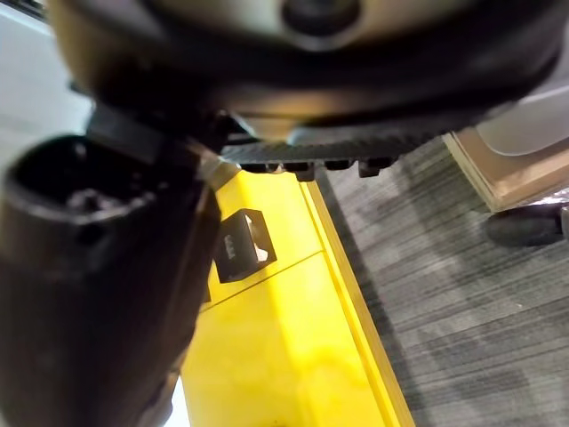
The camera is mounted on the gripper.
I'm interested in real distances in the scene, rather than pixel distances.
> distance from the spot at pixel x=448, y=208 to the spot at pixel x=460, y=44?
distance from the spot at pixel x=448, y=208 to the spot at pixel x=460, y=44 is roughly 587 millimeters
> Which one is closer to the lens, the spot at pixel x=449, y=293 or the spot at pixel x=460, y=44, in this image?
In this photo, of the spot at pixel x=449, y=293 and the spot at pixel x=460, y=44, the one closer to the camera is the spot at pixel x=460, y=44.
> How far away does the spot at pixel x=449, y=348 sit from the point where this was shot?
The camera is separated from the spot at pixel x=449, y=348 by 529 millimeters.
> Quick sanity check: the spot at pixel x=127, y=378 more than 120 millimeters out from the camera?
No
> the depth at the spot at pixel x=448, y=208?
The distance from the camera to the spot at pixel x=448, y=208 is 551 millimeters.
